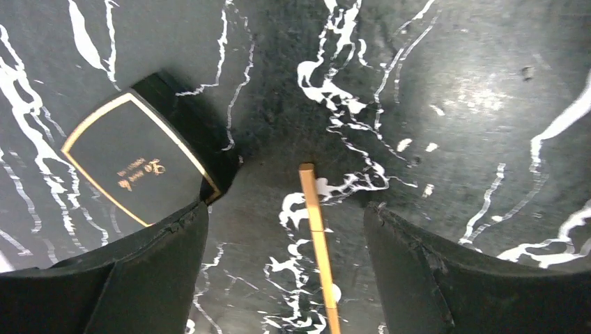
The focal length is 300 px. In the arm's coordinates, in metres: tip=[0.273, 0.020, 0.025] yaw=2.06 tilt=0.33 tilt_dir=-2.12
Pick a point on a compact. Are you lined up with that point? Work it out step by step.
Compact: pixel (146, 149)
Spot straight below the gripper: (289, 192)
Error right in the picture ≈ -0.062 m
Error up in the picture ≈ 0.031 m
Picture right, in the arm's axes = (cos(yaw), sin(yaw)) = (cos(2.06), sin(2.06)) = (-0.470, 0.883)
Picture up, in the arm's axes = (-sin(yaw), cos(yaw)) = (-0.883, -0.470)
Move = error right · picture right + error up · picture up = -0.062 · (-0.470, 0.883) + 0.031 · (-0.883, -0.470) = (0.002, -0.069) m
New position = tip + move = (0.273, 0.020) + (0.002, -0.069) = (0.275, -0.049) m
Length of the move = √(0.002² + (-0.069)²) = 0.069 m
Lined up (within 0.02 m)? 0.069 ≥ 0.02, so no
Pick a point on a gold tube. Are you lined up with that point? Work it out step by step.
Gold tube: pixel (306, 167)
Spot straight below the gripper: (289, 192)
Error right in the picture ≈ 0.009 m
Error up in the picture ≈ 0.018 m
Picture right, in the arm's axes = (cos(yaw), sin(yaw)) = (cos(2.06), sin(2.06)) = (-0.470, 0.883)
Picture up, in the arm's axes = (-sin(yaw), cos(yaw)) = (-0.883, -0.470)
Move = error right · picture right + error up · picture up = 0.009 · (-0.470, 0.883) + 0.018 · (-0.883, -0.470) = (-0.020, -0.001) m
New position = tip + move = (0.273, 0.020) + (-0.020, -0.001) = (0.253, 0.019) m
Length of the move = √((-0.020)² + (-0.001)²) = 0.02002 m
Lined up (within 0.02 m)? 0.02002 ≥ 0.02, so no
